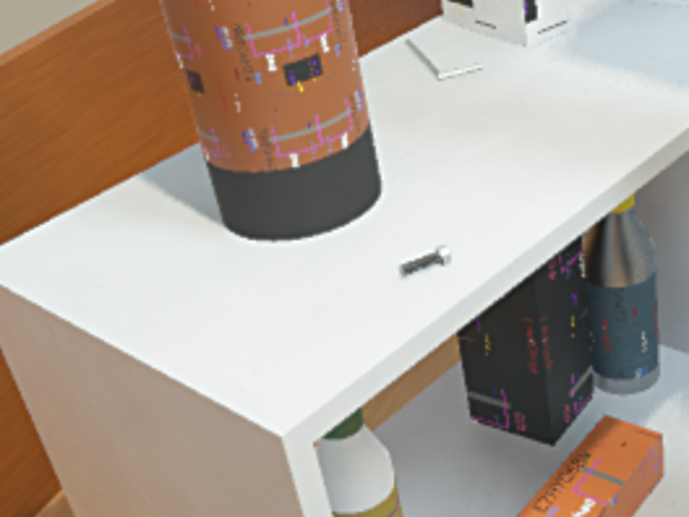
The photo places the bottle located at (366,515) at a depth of 665 mm.
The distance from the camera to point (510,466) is 805 mm.
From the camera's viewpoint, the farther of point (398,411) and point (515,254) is point (398,411).
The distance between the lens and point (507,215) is 531 mm.
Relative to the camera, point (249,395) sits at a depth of 443 mm.
